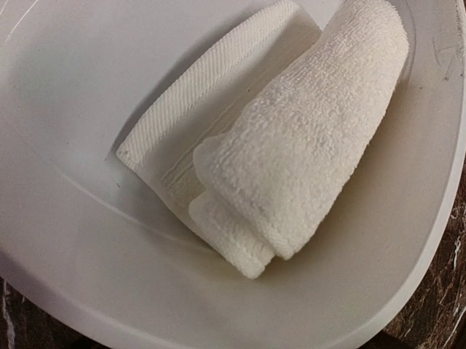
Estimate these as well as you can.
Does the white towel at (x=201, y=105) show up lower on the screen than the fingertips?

no

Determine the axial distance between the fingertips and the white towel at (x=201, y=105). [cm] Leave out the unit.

5.7

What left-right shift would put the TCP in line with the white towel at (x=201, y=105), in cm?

left 1.5

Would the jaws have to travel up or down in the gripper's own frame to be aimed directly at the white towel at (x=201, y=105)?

up

